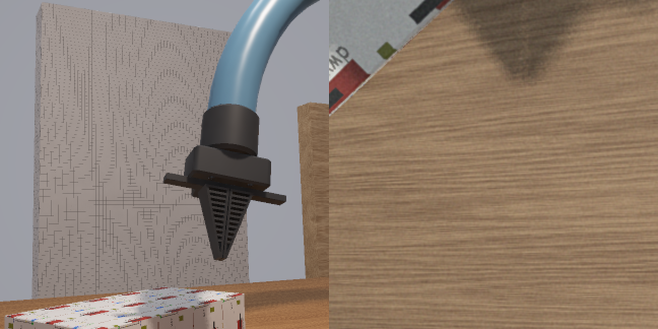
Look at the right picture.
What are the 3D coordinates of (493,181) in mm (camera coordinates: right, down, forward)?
(0, 7, 210)

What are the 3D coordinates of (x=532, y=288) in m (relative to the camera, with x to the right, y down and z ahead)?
(0.018, 0.057, 0.240)

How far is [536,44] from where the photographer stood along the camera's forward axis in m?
0.171

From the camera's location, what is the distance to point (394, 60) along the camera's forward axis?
0.191 meters

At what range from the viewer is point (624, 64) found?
0.165 m

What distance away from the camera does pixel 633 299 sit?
225 millimetres

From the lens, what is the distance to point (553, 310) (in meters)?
0.244

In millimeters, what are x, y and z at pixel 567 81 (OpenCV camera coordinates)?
(25, -28, 175)

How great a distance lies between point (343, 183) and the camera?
0.235 m

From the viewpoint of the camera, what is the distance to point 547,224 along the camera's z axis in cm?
21.4

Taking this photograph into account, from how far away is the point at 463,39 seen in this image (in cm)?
17.8

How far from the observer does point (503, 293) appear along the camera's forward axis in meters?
0.247
